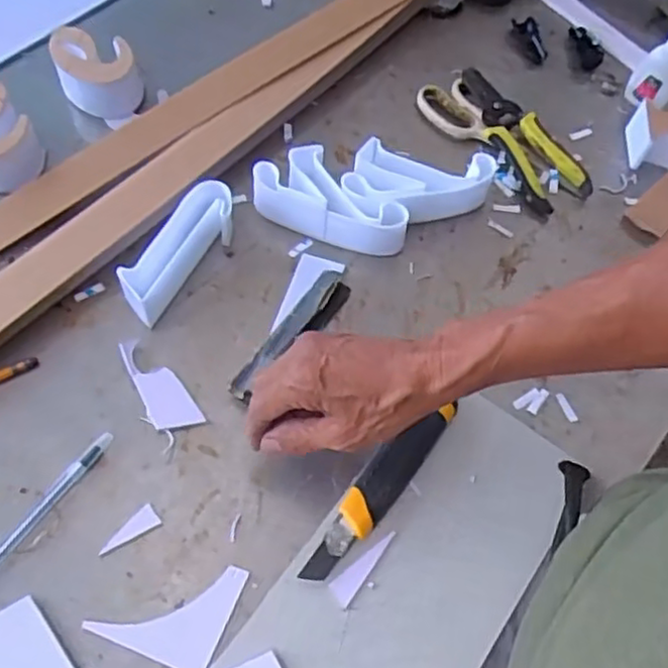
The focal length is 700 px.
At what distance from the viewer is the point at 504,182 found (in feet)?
2.187

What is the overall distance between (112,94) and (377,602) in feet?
1.696

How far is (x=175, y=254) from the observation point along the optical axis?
21.91 inches

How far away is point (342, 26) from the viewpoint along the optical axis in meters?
0.706

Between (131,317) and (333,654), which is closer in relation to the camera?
(333,654)

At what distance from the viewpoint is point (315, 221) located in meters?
0.606

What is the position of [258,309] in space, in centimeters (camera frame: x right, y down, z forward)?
(-6.2, -2.0, 57.9)

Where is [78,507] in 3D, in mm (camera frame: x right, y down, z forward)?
(-180, 122, 493)

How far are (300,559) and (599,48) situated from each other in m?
0.633

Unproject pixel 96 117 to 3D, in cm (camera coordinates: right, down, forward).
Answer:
(-22.6, -20.6, 66.8)

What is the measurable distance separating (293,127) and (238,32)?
15.0 centimetres

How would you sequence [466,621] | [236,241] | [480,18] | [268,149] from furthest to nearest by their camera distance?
1. [480,18]
2. [268,149]
3. [236,241]
4. [466,621]

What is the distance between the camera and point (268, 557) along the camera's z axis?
0.484 m

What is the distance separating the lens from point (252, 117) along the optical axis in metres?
0.670

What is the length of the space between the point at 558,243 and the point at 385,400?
304mm

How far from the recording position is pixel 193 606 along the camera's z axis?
463 mm

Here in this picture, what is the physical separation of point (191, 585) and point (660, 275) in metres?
0.351

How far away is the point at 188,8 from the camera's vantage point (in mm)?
745

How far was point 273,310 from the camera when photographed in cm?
57.9

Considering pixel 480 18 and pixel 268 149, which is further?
pixel 480 18

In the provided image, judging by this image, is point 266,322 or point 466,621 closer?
point 466,621

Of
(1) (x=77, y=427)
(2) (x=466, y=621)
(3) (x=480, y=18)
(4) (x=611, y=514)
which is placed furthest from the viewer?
(3) (x=480, y=18)

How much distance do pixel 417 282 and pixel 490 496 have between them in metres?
0.196
